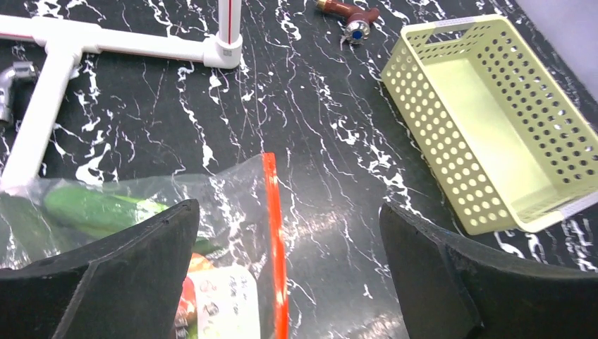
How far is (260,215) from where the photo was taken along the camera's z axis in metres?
0.315

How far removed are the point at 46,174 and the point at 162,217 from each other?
0.293 meters

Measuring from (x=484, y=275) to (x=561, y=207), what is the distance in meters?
0.382

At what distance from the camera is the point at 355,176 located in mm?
398

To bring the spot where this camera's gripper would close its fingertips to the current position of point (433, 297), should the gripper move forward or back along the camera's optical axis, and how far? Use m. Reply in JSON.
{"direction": "back", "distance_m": 0.054}

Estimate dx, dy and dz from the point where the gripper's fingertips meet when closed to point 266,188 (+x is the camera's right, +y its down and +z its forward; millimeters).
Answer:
(-27, -1, 176)

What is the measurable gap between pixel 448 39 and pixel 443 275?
0.514 m

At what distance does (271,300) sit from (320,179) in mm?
158

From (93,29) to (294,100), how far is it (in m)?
0.262

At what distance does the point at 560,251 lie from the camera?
0.420 m

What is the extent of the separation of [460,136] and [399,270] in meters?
0.294

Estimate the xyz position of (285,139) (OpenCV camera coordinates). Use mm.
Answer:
(-11, -43, 398)

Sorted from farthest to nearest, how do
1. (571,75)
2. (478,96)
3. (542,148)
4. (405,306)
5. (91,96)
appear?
(571,75) → (478,96) → (542,148) → (91,96) → (405,306)

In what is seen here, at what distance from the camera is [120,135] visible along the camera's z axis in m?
0.354

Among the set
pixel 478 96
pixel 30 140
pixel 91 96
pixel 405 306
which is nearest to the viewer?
pixel 405 306

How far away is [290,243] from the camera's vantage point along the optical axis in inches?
13.62

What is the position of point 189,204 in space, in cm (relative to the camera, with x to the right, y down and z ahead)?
(-4.8, 1.5, 14.0)

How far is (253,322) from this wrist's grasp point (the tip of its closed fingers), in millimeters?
152

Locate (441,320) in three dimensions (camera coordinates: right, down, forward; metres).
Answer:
(0.044, 0.044, 0.090)

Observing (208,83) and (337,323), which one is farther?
(208,83)

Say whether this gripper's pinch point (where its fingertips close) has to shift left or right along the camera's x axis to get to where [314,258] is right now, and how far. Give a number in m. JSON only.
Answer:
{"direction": "right", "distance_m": 0.026}

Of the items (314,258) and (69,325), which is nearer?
(69,325)

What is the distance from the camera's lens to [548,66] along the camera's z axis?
0.586 metres

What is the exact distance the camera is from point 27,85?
0.347m

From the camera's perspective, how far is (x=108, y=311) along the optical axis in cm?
7.8

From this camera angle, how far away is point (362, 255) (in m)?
0.358

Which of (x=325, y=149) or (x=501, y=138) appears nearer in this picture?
(x=325, y=149)
